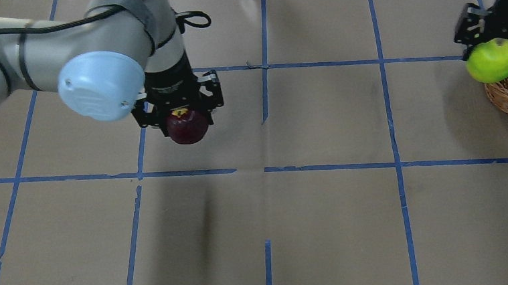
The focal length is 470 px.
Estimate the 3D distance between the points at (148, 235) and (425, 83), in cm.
61.8
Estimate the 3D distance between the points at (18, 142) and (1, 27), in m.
0.519
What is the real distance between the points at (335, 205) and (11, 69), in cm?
56.2
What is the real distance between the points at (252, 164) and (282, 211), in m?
0.112
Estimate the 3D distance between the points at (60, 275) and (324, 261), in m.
0.464
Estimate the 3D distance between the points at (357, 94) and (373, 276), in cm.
36.7
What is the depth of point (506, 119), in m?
0.901
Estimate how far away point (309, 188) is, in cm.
86.2
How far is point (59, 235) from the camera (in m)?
0.854
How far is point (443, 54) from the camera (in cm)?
96.8
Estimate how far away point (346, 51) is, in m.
0.986
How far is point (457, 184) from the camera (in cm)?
85.3
